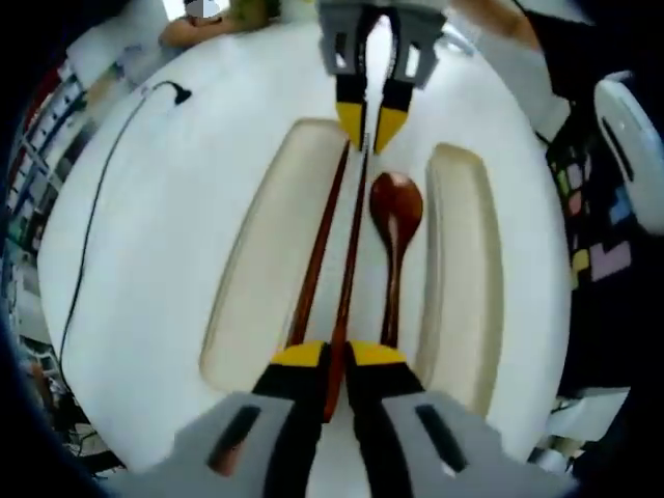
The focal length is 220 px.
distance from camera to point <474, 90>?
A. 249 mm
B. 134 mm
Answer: A
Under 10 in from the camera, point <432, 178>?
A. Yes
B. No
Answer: A
